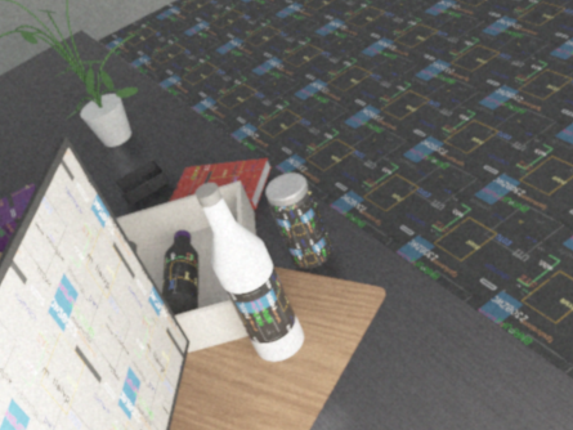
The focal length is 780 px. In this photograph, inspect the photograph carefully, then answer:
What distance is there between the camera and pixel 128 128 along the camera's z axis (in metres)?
1.79

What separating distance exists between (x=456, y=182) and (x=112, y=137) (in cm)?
121.4

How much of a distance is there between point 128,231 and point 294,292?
0.37 metres

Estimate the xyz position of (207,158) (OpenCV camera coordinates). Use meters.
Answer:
(-0.162, -0.115, 1.625)

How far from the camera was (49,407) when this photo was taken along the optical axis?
2.468ft

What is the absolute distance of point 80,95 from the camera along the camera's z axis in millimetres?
2037

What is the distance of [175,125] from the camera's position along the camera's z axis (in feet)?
5.81

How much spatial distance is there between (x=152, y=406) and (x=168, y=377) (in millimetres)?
60

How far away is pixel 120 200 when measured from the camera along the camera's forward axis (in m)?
1.61

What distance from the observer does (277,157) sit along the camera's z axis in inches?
116.27

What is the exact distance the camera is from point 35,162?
6.041 ft

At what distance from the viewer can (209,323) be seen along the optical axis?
1183 millimetres

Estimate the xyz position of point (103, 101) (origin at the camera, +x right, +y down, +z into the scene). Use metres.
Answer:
(-0.409, -0.255, 1.775)

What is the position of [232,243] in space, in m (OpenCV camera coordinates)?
(-0.071, 0.038, 1.025)

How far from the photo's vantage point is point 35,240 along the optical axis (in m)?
0.78

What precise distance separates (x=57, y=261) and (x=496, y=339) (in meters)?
0.59
